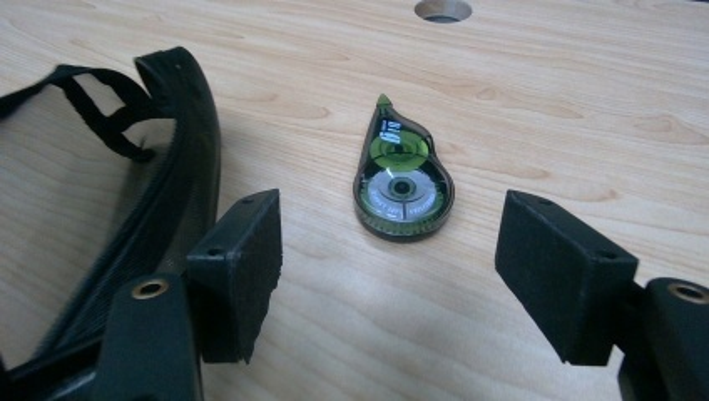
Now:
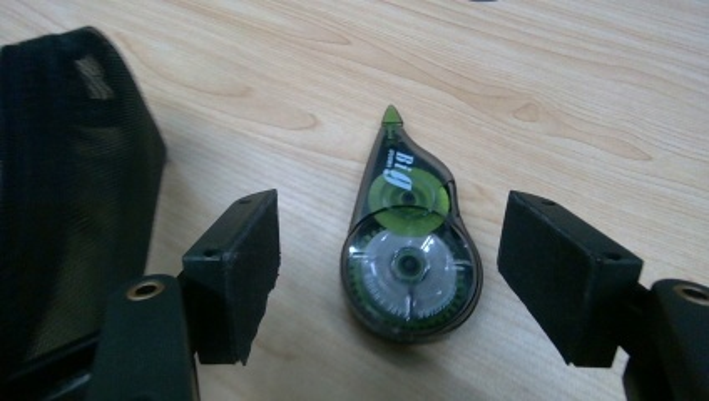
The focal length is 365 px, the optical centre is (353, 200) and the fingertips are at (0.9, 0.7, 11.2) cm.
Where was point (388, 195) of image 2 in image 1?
[384, 147]
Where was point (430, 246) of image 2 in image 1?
[416, 176]
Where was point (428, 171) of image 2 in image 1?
[412, 131]
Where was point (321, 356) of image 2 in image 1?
[344, 255]
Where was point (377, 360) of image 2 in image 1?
[384, 254]
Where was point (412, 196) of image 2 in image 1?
[401, 147]
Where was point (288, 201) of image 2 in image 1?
[312, 164]
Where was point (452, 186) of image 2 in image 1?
[430, 140]
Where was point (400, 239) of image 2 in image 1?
[394, 173]
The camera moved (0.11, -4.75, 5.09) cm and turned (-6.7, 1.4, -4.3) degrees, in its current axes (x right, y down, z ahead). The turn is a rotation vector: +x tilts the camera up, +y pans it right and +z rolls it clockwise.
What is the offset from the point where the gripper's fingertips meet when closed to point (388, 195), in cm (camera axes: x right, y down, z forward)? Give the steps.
In image 1: (384, 147)
Lens distortion: small
With the camera's turn undone = (384, 147) rotated by (6.7, -1.4, 4.3) degrees = (381, 105)
Disparity in y = 105 − 195 = -90 px
Pixels from centre = 105 − 200 = -95 px
Depth = (focal length × move down − pixels from centre × move ahead) ÷ disparity = (365 × (-4.75) − (-95) × 5.09) ÷ (-90) = (-1733.75 − (-483.55)) ÷ (-90) = -1250.2 ÷ (-90) = 13.9 cm
Right of the camera = (x − centre x) × depth ÷ focal length = (388 − 353) × 13.9 ÷ 365 = 1.3 cm
Down from the camera = (y − centre y) × depth ÷ focal length = (195 − 200) × 13.9 ÷ 365 = -0.2 cm
From the fingertips = (right, down, depth) − fingertips = (1.3, -0.2, 13.9) − (0.9, 0.7, 11.2) = (0.4, -0.9, 2.7) cm
Between the fingers? no
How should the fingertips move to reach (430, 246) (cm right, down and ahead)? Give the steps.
In image 1: (416, 176)
Lens distortion: small
With the camera's turn undone = (416, 176) rotated by (6.7, -1.4, 4.3) degrees = (411, 137)
Disparity in y = 137 − 246 = -109 px
Pixels from centre = 137 − 200 = -63 px
Depth = (focal length × move down − pixels from centre × move ahead) ÷ disparity = (365 × (-4.75) − (-63) × 5.09) ÷ (-109) = (-1733.75 − (-320.67)) ÷ (-109) = -1413.08 ÷ (-109) = 13.0 cm
Right of the camera = (x − centre x) × depth ÷ focal length = (430 − 353) × 13.0 ÷ 365 = 2.7 cm
Down from the camera = (y − centre y) × depth ÷ focal length = (246 − 200) × 13.0 ÷ 365 = 1.6 cm
From the fingertips = (right, down, depth) − fingertips = (2.7, 1.6, 13.0) − (0.9, 0.7, 11.2) = (1.8, 0.9, 1.8) cm
Between the fingers? maybe
